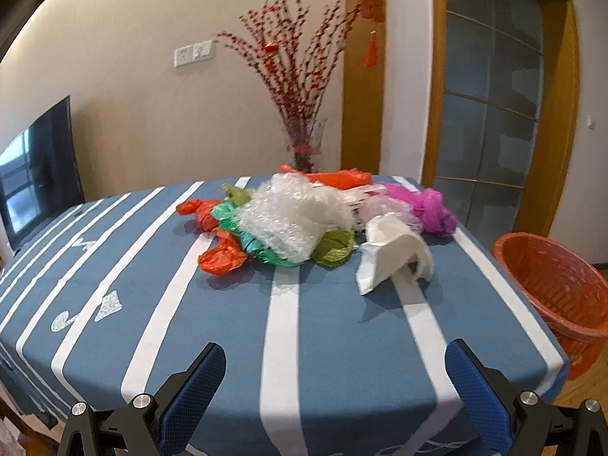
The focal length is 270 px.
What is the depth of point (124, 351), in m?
0.185
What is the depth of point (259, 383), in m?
0.182
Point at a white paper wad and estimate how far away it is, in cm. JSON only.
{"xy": [390, 257], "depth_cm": 24.1}
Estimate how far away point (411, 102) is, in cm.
89.0
